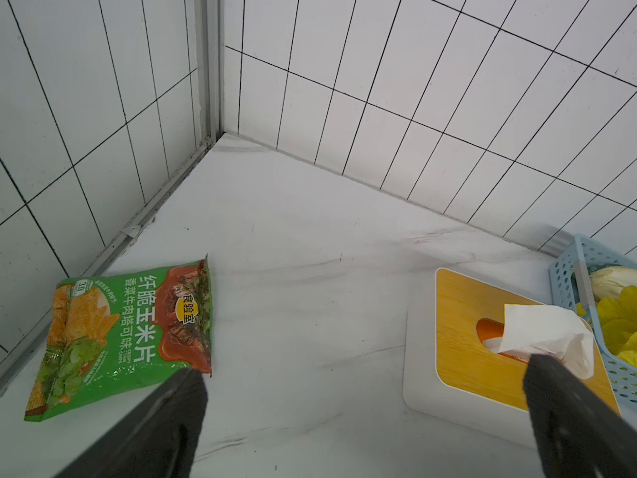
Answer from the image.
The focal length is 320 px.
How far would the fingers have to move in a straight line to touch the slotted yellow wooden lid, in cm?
29.0 centimeters
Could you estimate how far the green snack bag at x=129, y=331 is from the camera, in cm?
30.7 centimeters
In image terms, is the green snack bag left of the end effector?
yes
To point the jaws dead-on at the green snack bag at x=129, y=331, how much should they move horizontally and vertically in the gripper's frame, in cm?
left by 20.9 centimeters; down by 15.8 centimeters
